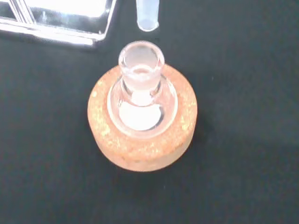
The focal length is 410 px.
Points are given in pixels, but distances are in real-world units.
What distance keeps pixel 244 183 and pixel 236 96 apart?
0.07m

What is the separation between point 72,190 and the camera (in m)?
0.30

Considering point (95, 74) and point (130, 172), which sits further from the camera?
point (95, 74)

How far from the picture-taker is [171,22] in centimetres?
36.6

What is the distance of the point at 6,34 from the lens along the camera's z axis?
0.36 m

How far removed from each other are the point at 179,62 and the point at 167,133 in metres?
0.08

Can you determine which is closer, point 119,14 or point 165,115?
point 165,115

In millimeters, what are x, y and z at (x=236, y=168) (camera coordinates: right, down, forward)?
(65, 43, 309)

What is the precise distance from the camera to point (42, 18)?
36.6 centimetres

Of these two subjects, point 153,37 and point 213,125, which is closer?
point 213,125

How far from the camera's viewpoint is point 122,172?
1.013 feet

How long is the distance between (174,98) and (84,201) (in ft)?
0.32

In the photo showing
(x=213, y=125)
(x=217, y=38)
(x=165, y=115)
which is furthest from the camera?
(x=217, y=38)

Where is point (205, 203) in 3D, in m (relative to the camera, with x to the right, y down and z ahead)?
(0.040, 0.066, 0.299)

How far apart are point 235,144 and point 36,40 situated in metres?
0.19

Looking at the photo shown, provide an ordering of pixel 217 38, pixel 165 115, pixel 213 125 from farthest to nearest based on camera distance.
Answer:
pixel 217 38, pixel 213 125, pixel 165 115

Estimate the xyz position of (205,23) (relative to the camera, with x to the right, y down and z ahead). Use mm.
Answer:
(49, -79, 365)

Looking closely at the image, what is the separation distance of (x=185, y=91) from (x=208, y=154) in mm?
52

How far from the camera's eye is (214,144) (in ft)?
1.04

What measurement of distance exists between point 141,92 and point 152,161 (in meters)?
0.06

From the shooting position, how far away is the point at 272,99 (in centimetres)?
33.3

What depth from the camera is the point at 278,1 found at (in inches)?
14.79

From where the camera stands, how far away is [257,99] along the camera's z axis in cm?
33.4
